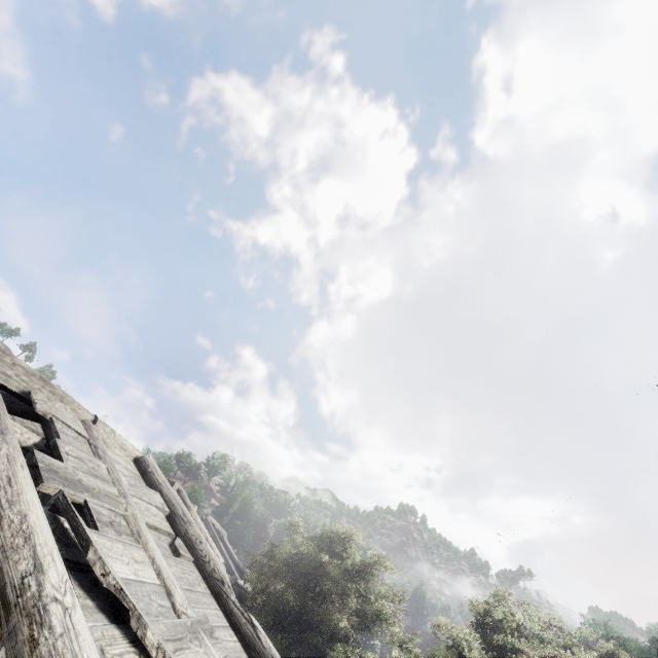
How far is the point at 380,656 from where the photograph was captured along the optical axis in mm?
44219

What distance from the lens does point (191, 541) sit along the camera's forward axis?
6.82m

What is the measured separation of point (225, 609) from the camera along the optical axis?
603 centimetres

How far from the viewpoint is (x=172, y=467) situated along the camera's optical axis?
43344 mm

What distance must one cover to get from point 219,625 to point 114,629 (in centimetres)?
314

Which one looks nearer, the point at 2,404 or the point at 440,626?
the point at 2,404

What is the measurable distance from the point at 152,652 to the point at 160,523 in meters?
3.57

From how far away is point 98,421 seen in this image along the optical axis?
6723 mm

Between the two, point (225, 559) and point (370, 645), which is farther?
point (370, 645)

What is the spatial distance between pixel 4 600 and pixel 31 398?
3875mm

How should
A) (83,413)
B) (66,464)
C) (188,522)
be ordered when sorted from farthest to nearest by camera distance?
1. (188,522)
2. (83,413)
3. (66,464)

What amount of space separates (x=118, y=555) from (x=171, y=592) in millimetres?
1023

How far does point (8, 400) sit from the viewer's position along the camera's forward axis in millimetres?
7055

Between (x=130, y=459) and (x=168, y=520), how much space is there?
182cm

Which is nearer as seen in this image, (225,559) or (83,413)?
(83,413)

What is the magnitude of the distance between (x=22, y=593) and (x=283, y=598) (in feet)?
47.1

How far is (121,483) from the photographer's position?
577 cm

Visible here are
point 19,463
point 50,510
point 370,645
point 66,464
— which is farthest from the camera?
point 370,645

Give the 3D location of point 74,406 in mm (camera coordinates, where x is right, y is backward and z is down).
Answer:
(-4867, -6293, 1485)

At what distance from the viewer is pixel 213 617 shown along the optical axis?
545 cm

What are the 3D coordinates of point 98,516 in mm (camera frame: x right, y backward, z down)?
(-3171, -4520, 2578)

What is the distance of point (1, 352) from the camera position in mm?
5047

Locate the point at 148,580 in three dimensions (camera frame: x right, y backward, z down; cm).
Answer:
(-243, -443, 338)
